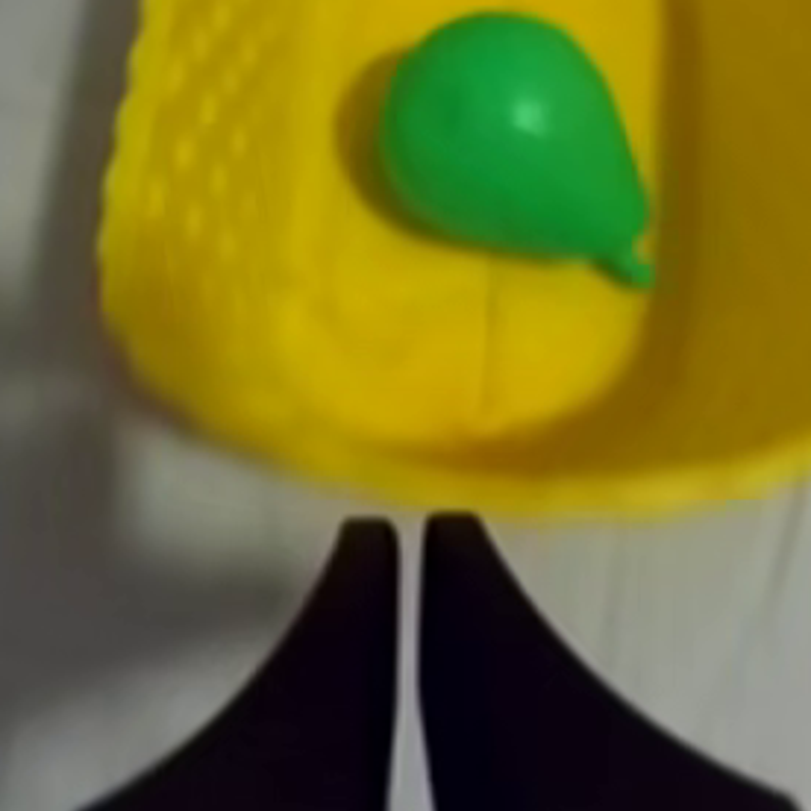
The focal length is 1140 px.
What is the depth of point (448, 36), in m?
0.32
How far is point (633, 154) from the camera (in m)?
0.34
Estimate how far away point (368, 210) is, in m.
0.36
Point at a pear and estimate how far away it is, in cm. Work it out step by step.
Position in the image: (503, 145)
Edge pixels: (385, 100), (636, 165)
Span in pixels = √((636 − 385)² + (165 − 100)²) = 259 px
True span ≈ 7.6 cm
Depth = focal length × true span ÷ span in pixels = 1140 × 7.6 ÷ 259 = 33.5 cm
